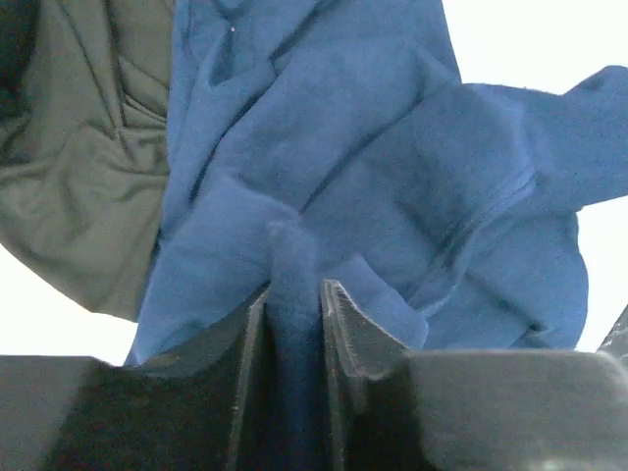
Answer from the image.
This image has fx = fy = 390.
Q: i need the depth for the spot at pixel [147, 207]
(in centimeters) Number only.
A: 28.9
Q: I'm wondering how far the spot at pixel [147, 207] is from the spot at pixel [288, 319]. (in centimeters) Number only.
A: 21.5
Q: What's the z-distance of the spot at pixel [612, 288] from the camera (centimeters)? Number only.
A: 31.4
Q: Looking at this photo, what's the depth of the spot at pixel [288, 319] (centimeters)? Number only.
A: 11.7
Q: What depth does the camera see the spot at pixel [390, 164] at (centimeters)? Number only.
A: 23.8
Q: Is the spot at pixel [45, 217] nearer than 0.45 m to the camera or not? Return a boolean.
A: true
